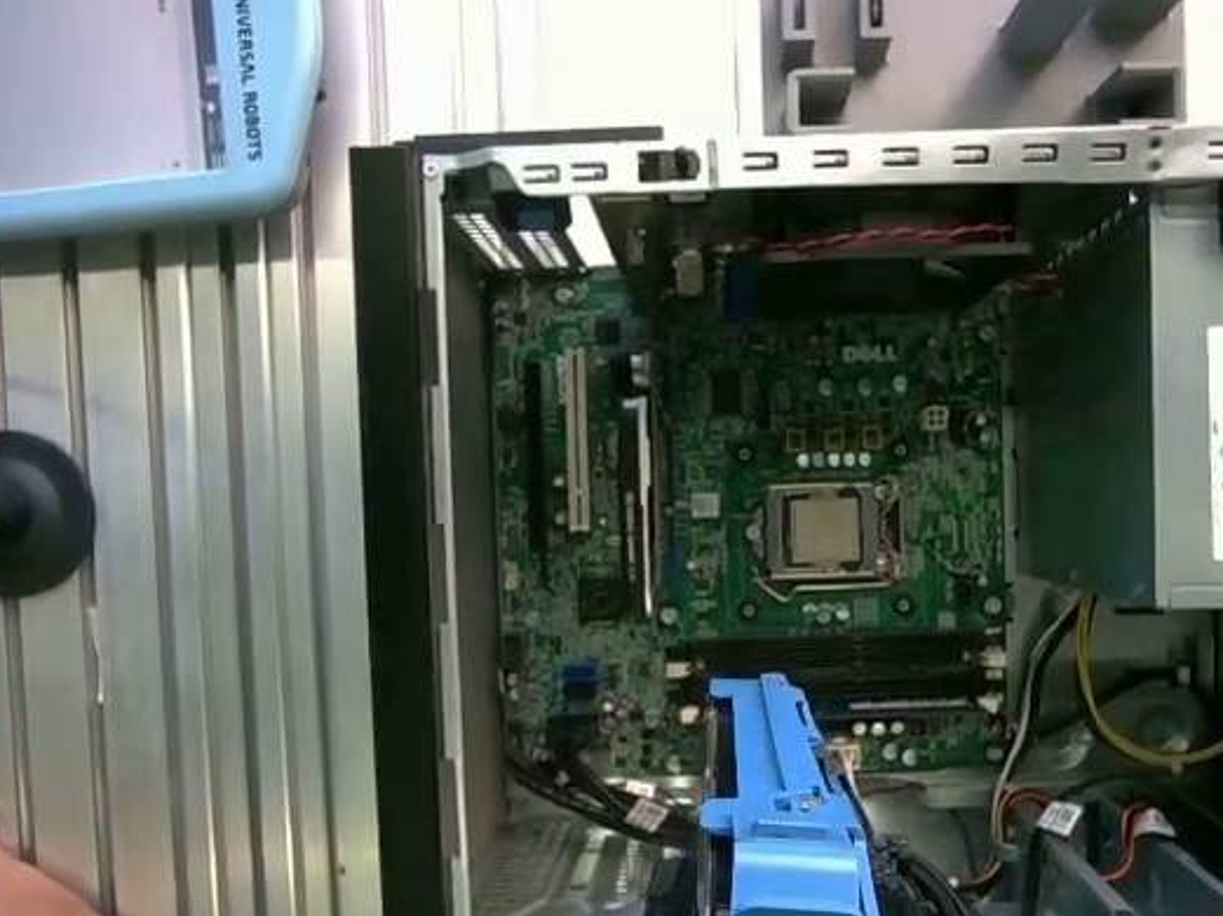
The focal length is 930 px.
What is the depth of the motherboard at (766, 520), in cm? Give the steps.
Actual size ≈ 24.4 cm
Edges: (498, 524), (1003, 518)
Size in the image = √((1003 - 498)² + (524 - 518)²) = 505 px
Distance = focal length · actual size / size in the image = 930 · 24.4 / 505 = 44.9 cm
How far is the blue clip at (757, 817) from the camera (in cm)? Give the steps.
Actual size ≈ 2.5 cm
Edges: (702, 824), (852, 807)
Size in the image = √((852 - 702)² + (824 - 807)²) = 151 px
Distance = focal length · actual size / size in the image = 930 · 2.5 / 151 = 15.4 cm
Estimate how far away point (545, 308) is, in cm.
44.5
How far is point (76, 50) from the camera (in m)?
0.426
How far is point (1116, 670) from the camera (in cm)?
46.1
